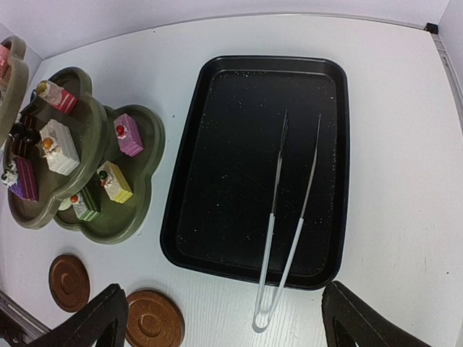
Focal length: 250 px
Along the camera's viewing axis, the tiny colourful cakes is 374 millimetres out.
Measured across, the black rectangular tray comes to 240 millimetres.
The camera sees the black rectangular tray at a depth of 366 millimetres.
